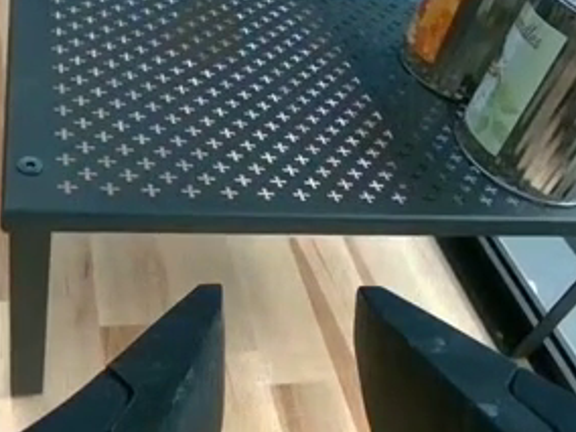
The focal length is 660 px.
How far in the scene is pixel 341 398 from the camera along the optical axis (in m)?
0.382

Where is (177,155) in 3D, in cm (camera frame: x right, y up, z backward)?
(-4.7, 2.6, -27.5)

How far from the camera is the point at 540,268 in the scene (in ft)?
1.641

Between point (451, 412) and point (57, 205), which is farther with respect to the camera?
point (57, 205)

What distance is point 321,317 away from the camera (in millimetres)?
423

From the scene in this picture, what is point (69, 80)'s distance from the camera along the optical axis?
0.952 ft

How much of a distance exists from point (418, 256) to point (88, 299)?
244 millimetres

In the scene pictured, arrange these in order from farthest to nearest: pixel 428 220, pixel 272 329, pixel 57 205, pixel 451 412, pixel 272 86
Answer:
pixel 272 329 → pixel 272 86 → pixel 428 220 → pixel 57 205 → pixel 451 412

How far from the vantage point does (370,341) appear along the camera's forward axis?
96mm

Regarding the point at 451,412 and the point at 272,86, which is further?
the point at 272,86

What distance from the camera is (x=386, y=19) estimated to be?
0.445 meters

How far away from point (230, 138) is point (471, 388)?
0.233 meters

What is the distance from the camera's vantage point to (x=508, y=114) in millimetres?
321

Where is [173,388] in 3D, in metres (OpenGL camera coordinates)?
(-0.012, -0.018, -0.069)

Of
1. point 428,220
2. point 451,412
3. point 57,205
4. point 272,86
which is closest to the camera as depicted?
point 451,412

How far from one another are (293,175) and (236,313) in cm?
14.1

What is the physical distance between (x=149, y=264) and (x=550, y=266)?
0.993 feet

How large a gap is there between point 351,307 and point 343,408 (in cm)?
7.8

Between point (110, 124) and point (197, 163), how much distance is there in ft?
0.136

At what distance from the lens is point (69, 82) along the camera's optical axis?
289mm

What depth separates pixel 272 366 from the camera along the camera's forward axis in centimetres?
38.3

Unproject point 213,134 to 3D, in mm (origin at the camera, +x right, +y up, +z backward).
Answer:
(-34, 36, -293)
